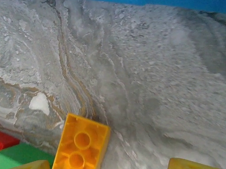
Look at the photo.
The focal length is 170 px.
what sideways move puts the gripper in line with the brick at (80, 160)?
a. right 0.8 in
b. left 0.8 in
b
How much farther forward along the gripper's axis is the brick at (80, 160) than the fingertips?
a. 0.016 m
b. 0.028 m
b
